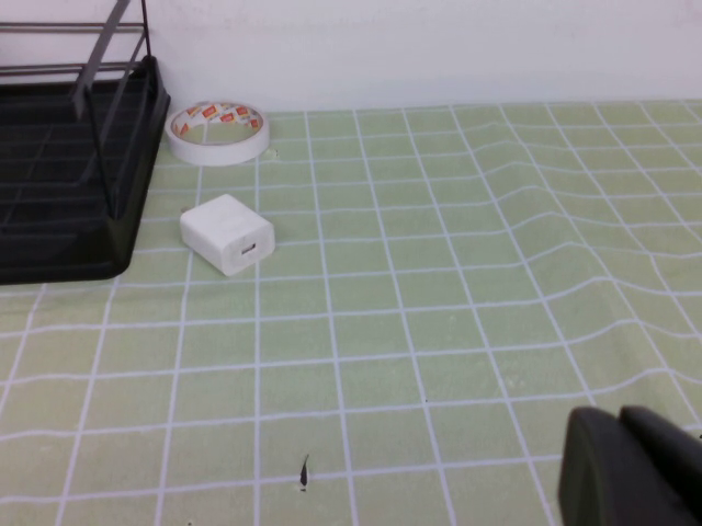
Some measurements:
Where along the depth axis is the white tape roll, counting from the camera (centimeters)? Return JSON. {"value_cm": 62.2}
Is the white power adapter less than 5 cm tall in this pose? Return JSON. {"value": true}
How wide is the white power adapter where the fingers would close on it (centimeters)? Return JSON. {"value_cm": 6.2}
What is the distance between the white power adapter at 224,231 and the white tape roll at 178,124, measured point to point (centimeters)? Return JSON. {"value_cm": 20.3}
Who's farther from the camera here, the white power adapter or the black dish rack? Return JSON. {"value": "black dish rack"}
